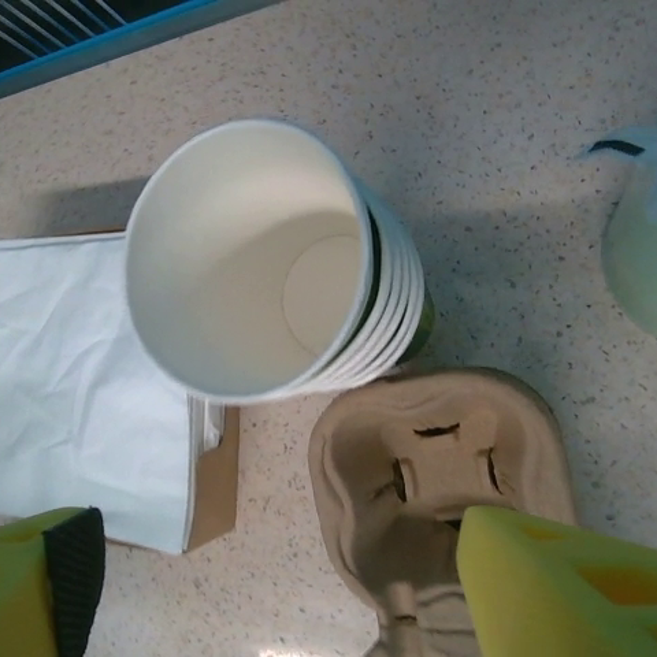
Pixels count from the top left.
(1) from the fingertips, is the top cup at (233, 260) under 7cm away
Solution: no
